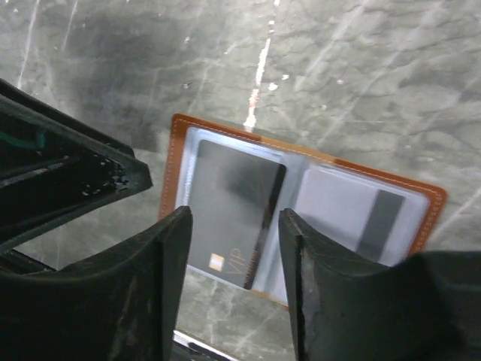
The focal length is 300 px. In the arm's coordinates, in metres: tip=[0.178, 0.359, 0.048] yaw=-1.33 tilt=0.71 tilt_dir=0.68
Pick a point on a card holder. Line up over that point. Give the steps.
Card holder: at (236, 176)
Spot straight below the gripper: (255, 198)
Gap right in the picture ~ -0.011 m
Gap up in the picture ~ 0.012 m
Picture right, in the arm's axes = (cos(yaw), sin(yaw)) = (cos(-1.33), sin(-1.33)) = (0.238, -0.971)
Picture up, in the arm's axes = (-sin(yaw), cos(yaw)) = (0.971, 0.238)
Move = gap right * picture right + gap up * picture up = -0.011 * (0.238, -0.971) + 0.012 * (0.971, 0.238) = (0.009, 0.014) m
New position = tip + move = (0.178, 0.359) + (0.009, 0.014) = (0.187, 0.373) m
Distance to move = sqrt(0.009**2 + 0.014**2) = 0.017 m
Already lined up (within 0.02 m)? 0.017 < 0.02, so yes
